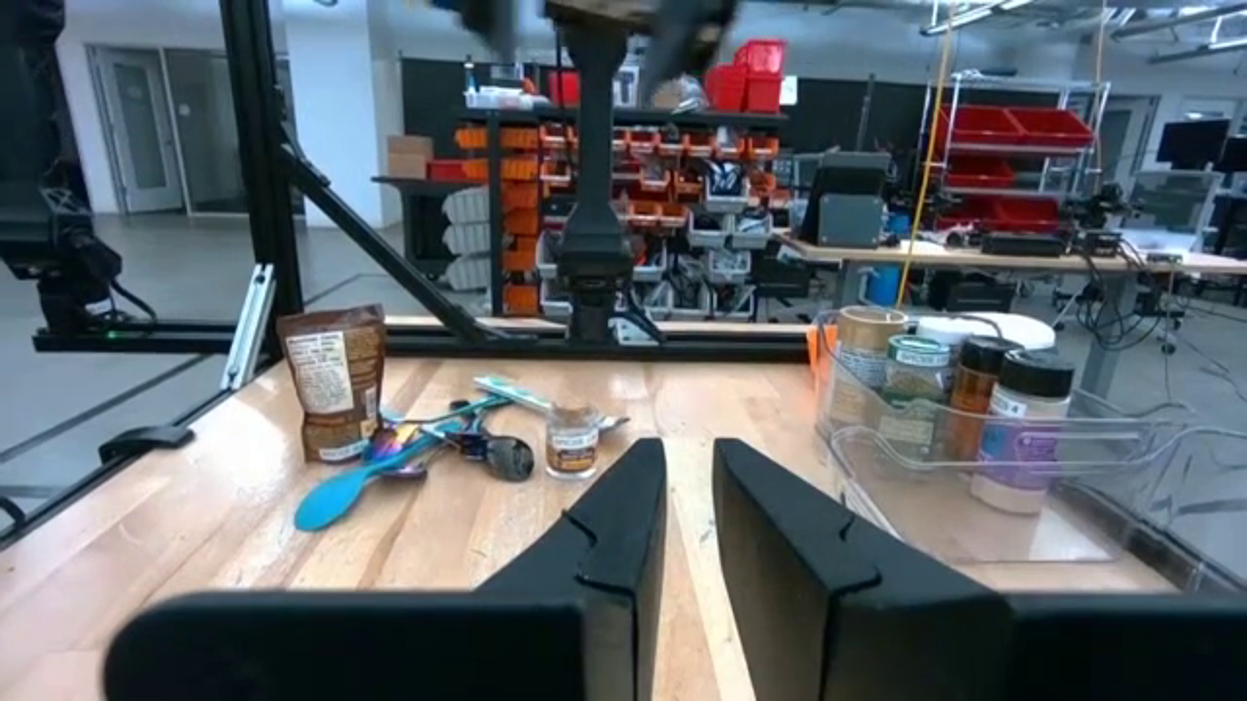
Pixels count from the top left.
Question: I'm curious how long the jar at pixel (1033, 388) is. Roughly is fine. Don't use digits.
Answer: Twelve centimetres

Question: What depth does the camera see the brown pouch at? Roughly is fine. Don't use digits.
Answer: Forty-seven centimetres

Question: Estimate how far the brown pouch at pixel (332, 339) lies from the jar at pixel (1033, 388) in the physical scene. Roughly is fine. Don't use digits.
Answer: Fifty centimetres

